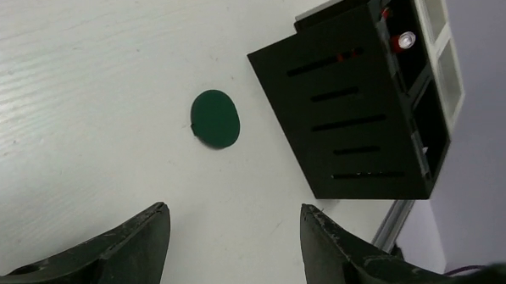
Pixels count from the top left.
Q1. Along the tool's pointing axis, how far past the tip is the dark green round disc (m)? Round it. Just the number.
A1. 0.15

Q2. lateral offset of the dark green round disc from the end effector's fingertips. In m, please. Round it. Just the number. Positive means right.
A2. -0.02

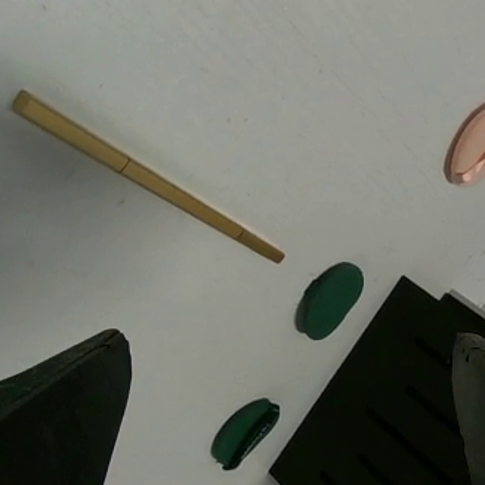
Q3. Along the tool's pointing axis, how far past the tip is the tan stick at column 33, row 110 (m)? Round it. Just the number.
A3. 0.06

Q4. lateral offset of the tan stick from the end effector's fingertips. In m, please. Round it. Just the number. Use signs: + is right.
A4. -0.07

